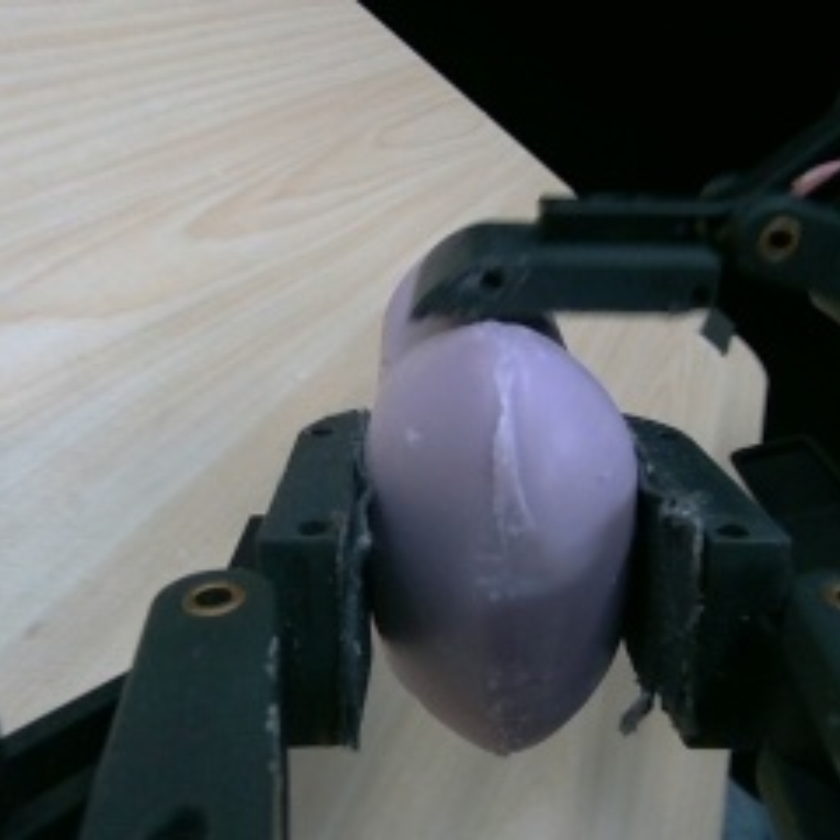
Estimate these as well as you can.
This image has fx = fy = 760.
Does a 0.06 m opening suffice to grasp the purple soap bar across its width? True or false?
true
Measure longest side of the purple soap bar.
0.049 m
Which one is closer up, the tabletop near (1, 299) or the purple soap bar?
the purple soap bar
